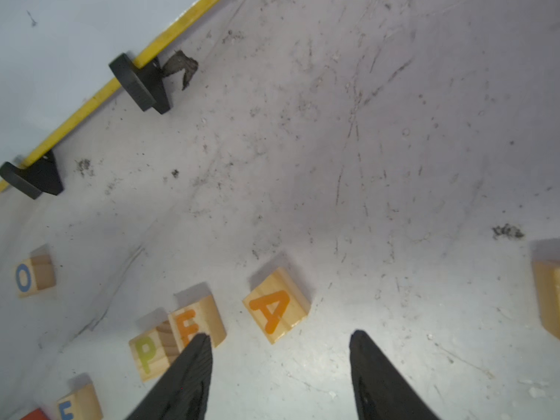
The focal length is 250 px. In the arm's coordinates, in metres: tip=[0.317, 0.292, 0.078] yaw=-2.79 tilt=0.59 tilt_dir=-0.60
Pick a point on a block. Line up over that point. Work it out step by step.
Block: pixel (278, 306)
Where the gripper would land: (316, 292)
Gap right in the image ≈ -0.020 m
Gap up in the image ≈ -0.005 m
Image right, in the arm's axes = (cos(yaw), sin(yaw)) = (cos(-2.79), sin(-2.79)) = (-0.939, -0.344)
Image up, in the arm's axes = (-sin(yaw), cos(yaw)) = (0.344, -0.939)
Move = gap right × image right + gap up × image up = -0.020 × (-0.939, -0.344) + (-0.005) × (0.344, -0.939) = (0.017, 0.012) m
New position = tip + move = (0.317, 0.292) + (0.017, 0.012) = (0.334, 0.304) m
Distance to move = √(0.017² + 0.012²) = 0.021 m
Lined up to begin with (within 0.02 m)? 0.021 ≥ 0.02, so no
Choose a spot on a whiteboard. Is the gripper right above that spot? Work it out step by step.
Whiteboard: pixel (23, 45)
Where the gripper would land: (316, 292)
Gap right in the image ≈ -0.174 m
Gap up in the image ≈ 0.143 m
Image right, in the arm's axes = (cos(yaw), sin(yaw)) = (cos(-2.79), sin(-2.79)) = (-0.939, -0.344)
Image up, in the arm's axes = (-sin(yaw), cos(yaw)) = (0.344, -0.939)
Move = gap right × image right + gap up × image up = -0.174 × (-0.939, -0.344) + 0.143 × (0.344, -0.939) = (0.213, -0.074) m
New position = tip + move = (0.317, 0.292) + (0.213, -0.074) = (0.530, 0.218) m
Distance to move = √(0.213² + (-0.074)²) = 0.225 m
Lined up (within 0.02 m)? 0.225 ≥ 0.02, so no
